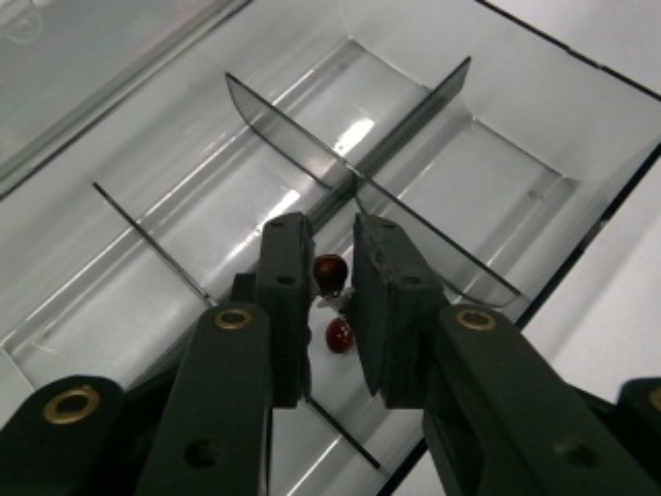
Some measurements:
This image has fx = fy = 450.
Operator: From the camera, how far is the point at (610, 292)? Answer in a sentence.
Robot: From the lens, the point at (610, 292) is about 15.4 centimeters away.
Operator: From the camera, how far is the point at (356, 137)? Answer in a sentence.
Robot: From the lens, the point at (356, 137) is about 17.6 centimeters away.
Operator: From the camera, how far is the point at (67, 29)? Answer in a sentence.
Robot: From the lens, the point at (67, 29) is about 19.8 centimeters away.
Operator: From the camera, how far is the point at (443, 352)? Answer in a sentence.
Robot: From the lens, the point at (443, 352) is about 7.4 centimeters away.
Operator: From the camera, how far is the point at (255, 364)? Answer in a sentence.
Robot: From the lens, the point at (255, 364) is about 6.3 centimeters away.
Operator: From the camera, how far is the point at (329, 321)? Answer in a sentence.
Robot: From the lens, the point at (329, 321) is about 14.7 centimeters away.
